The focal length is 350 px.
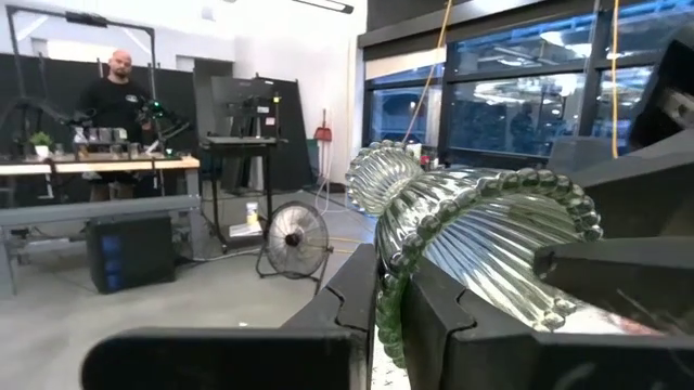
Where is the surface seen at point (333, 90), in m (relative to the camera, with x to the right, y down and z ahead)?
(-0.230, -1.487, 4.818)

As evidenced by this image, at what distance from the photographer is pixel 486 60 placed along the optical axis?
3.48 metres

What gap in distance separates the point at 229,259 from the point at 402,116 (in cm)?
266.3

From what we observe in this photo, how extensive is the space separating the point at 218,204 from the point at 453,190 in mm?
3711

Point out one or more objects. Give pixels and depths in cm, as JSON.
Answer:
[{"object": "person", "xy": [114, 92], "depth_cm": 296.5}]

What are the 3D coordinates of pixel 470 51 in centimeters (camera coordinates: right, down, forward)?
(123.1, -151.4, 358.7)

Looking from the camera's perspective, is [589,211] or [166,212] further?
[166,212]

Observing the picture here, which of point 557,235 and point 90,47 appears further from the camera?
point 90,47

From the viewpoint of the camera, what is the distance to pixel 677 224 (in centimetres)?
12.4

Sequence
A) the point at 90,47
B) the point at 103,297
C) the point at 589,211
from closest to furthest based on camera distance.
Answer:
the point at 589,211 → the point at 103,297 → the point at 90,47

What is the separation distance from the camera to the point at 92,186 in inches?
105.73

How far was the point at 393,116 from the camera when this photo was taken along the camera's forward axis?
4505 millimetres

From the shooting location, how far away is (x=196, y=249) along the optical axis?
10.065ft

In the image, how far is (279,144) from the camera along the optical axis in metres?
3.19

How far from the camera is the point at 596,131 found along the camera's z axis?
9.389 ft

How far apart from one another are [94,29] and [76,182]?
1415mm

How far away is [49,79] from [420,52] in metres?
3.56

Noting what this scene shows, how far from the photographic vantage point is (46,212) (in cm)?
238.5
